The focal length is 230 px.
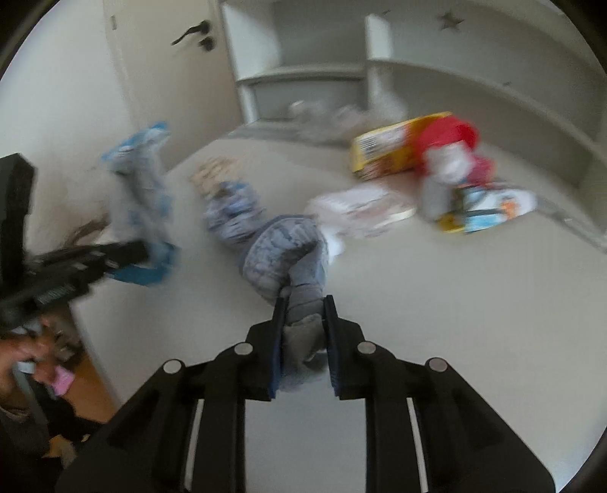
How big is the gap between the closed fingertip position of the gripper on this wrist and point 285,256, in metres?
0.034

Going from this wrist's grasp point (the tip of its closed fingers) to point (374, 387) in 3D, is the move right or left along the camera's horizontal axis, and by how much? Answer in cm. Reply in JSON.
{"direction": "right", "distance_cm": 2.0}

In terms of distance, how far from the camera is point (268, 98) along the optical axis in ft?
1.231

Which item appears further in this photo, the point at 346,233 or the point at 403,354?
the point at 346,233

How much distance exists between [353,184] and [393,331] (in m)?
0.167

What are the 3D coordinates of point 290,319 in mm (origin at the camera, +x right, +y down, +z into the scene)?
(-6, 34, 108)

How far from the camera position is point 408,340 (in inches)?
5.35

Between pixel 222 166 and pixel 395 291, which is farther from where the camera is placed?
pixel 222 166

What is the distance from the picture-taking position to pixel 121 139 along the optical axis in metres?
0.931

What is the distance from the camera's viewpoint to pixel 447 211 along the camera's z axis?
0.598 ft

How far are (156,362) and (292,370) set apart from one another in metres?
0.127

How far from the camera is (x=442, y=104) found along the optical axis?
323 millimetres

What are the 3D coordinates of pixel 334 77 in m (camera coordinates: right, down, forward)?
(0.046, -0.259, 0.283)

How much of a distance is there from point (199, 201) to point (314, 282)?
209mm

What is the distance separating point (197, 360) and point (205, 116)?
0.799 m

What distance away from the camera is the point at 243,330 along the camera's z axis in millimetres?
156

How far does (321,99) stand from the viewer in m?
0.330

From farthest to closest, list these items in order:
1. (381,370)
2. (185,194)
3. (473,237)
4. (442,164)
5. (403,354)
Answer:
(185,194)
(473,237)
(442,164)
(403,354)
(381,370)

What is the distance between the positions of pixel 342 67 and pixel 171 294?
40.4 cm

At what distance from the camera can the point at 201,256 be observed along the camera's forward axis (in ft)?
0.679

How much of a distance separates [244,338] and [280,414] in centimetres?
5.9

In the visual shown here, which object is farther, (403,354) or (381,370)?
(403,354)

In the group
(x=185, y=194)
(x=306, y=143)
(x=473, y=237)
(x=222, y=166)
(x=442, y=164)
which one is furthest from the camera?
(x=306, y=143)

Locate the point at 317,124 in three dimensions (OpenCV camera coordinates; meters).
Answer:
(0.020, -0.184, 0.314)

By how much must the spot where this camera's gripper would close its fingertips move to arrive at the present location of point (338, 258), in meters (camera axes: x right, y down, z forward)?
(0.027, -0.029, 0.059)

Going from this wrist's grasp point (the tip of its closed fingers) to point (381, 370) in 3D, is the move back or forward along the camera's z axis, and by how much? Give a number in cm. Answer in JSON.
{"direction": "back", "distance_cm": 6.4}

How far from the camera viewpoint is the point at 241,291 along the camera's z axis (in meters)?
0.178
